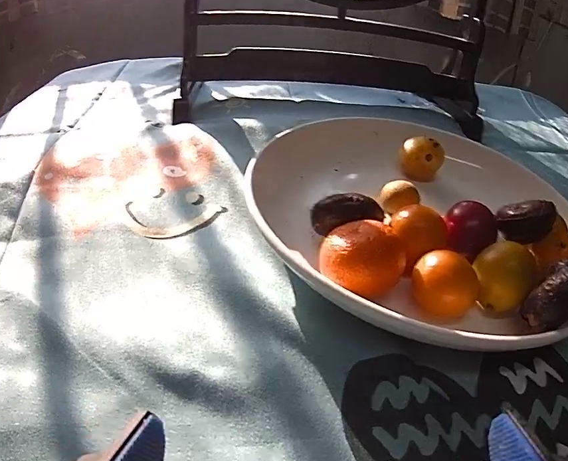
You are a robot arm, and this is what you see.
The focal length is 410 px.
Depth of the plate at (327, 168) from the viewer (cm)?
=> Looks like 32.7 cm.
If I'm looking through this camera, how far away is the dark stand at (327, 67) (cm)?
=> I'd estimate 46.6 cm.
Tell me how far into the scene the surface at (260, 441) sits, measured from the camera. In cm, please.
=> 15.7 cm from the camera.
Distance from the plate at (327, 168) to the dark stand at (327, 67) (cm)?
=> roughly 20.4 cm
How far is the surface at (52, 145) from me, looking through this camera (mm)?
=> Depth: 335 mm.
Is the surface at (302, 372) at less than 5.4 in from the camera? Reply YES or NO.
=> NO
